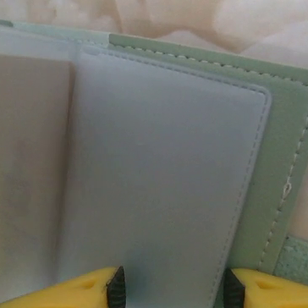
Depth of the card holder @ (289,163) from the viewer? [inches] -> Its depth is about 3.2 inches.
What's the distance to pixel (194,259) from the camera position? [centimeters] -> 9.3 centimeters or so.
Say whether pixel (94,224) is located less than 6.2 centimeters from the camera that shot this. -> No.
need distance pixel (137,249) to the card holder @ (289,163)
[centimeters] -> It comes to 5.0 centimeters.
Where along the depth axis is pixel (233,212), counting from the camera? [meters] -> Estimated at 0.087 meters.
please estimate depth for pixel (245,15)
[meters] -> Somewhere near 0.082 meters.
